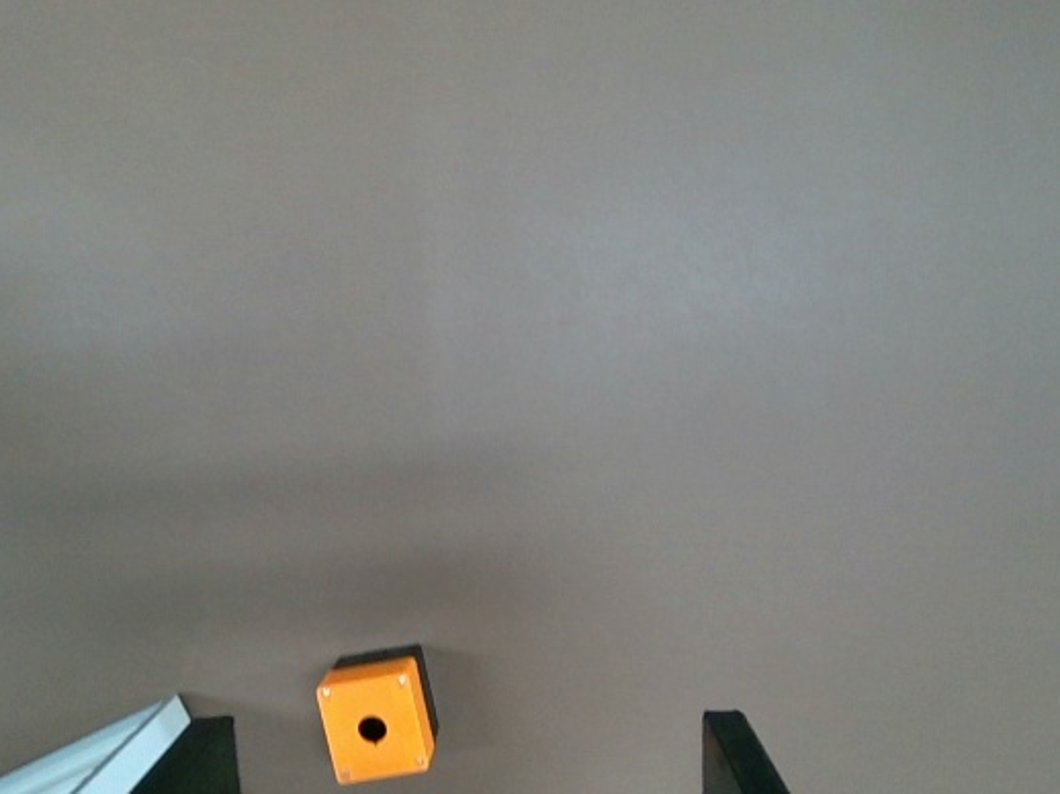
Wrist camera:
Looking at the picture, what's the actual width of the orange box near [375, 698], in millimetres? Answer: 84
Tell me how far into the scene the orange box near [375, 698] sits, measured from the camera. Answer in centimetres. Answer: 59.8
